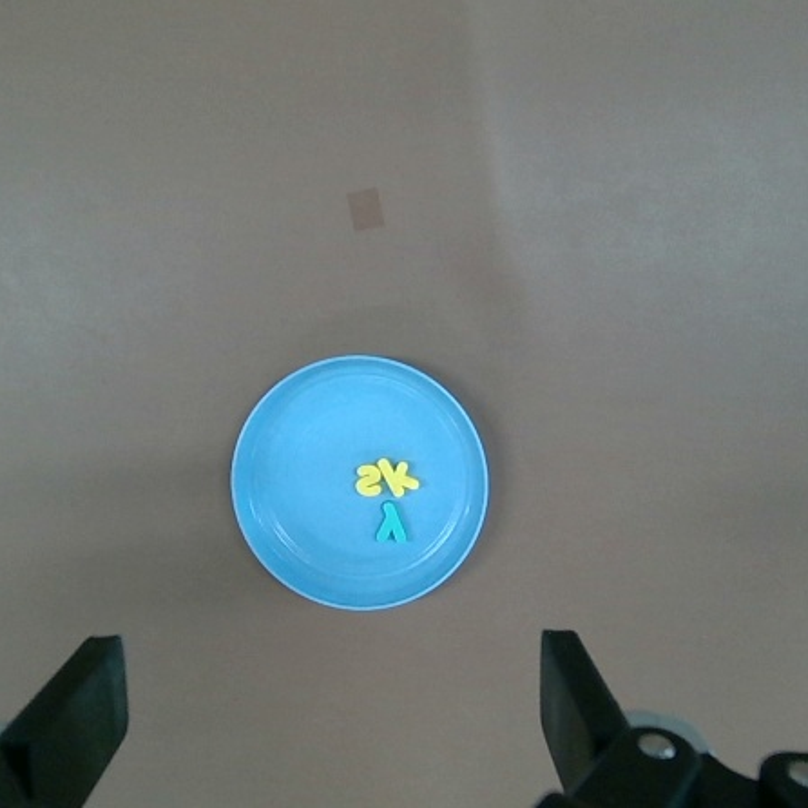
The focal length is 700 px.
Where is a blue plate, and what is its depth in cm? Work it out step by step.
Location: (332, 517)
Edges: (232, 482), (488, 482)
Apparent span = 488 - 232 = 256 px
Actual span ~ 19.7 cm
Depth = focal length * actual span / apparent span = 700 * 19.7 / 256 = 53.9 cm
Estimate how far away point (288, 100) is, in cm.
54.1
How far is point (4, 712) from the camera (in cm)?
60.2
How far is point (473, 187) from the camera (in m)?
0.536
